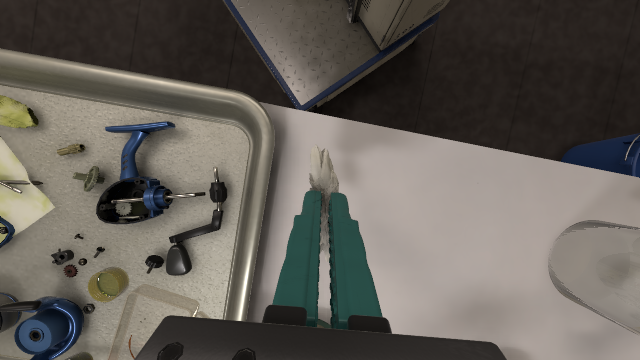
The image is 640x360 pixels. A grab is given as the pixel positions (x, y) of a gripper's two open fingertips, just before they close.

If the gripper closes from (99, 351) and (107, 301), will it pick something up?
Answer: No

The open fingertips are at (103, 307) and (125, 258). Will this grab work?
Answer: Yes

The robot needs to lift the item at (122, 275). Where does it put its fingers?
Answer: [[112, 307], [115, 256]]

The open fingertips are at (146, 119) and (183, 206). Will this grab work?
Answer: Yes

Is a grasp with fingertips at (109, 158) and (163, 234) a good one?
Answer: Yes

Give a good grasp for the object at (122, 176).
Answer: [[113, 167], [183, 213]]

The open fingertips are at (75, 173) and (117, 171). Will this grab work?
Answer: Yes

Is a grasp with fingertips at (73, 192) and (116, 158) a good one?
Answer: Yes

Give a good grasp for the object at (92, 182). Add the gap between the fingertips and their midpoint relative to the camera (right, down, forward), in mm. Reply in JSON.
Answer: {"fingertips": [[79, 204], [118, 154]], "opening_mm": 62, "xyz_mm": [-215, -1, 228]}

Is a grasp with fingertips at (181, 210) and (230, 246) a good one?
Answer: Yes

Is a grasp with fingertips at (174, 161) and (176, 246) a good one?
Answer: No

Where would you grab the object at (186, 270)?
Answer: [[192, 212], [215, 244]]

